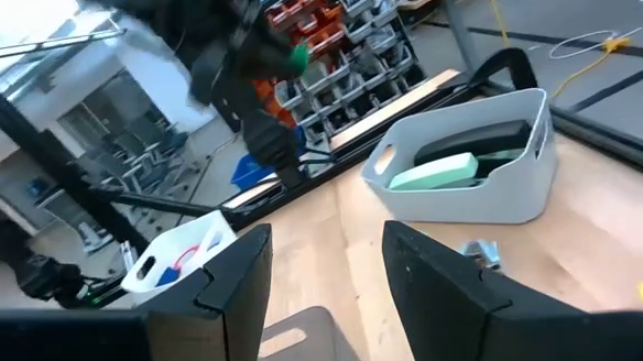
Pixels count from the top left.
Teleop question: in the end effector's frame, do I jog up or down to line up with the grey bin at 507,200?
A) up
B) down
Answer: B)
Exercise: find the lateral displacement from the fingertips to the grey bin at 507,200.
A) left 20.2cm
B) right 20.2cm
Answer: B)
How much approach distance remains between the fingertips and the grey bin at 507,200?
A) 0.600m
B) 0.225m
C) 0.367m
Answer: B)
